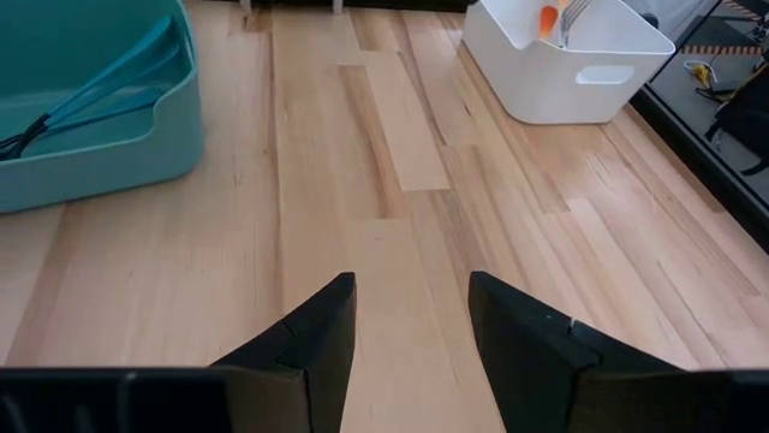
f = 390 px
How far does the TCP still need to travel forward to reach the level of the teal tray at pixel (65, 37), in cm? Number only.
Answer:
21.8
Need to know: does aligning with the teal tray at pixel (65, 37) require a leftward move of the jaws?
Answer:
yes
